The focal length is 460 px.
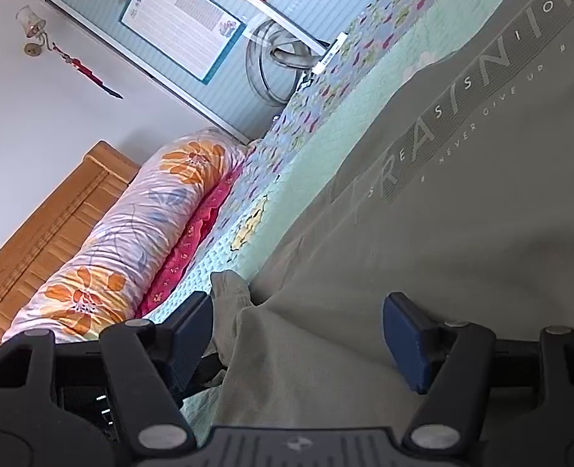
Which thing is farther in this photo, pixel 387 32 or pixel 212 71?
pixel 212 71

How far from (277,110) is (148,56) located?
78.5 centimetres

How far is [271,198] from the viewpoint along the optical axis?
23.17 inches

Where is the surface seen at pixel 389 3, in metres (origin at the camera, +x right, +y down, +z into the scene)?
(0.198, -0.444, 0.807)

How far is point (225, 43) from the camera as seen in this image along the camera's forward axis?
219.2 cm

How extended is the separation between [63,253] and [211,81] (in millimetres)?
1325

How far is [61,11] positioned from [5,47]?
523 mm

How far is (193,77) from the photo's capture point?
92.80 inches

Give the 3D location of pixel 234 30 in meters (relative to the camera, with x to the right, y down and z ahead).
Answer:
(-0.266, -0.997, 2.137)

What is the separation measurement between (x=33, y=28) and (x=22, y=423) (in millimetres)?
2427

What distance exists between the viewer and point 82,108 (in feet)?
6.56

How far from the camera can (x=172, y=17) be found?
7.083 feet

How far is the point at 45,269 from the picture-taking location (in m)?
1.35

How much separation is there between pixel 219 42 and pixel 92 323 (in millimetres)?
1719

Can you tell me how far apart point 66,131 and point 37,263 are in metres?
0.80

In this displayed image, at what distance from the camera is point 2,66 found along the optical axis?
182.9 centimetres

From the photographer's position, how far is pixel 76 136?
6.248ft

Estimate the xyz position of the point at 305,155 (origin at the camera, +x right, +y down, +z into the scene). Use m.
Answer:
(0.023, -0.095, 0.566)

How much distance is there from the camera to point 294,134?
0.85 meters
